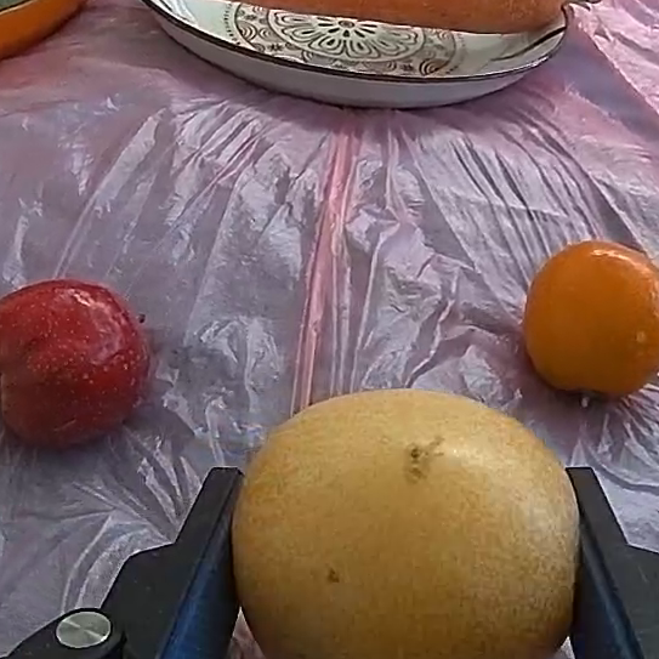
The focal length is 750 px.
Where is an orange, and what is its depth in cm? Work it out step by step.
Location: (603, 322)
Opposite edges: (589, 393), (614, 244)
Apparent size = sqrt((614 - 589)**2 + (393 - 244)**2) = 151 px
True size ~ 3.6 cm
Depth = focal length * true size / apparent size = 750 * 3.6 / 151 = 17.9 cm
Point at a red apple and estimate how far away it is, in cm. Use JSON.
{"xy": [63, 354], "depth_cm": 13.3}
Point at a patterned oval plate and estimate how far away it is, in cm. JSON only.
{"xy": [293, 54], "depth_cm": 25.6}
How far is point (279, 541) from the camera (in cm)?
9.0
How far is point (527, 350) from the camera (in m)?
0.178
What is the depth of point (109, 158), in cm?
20.1
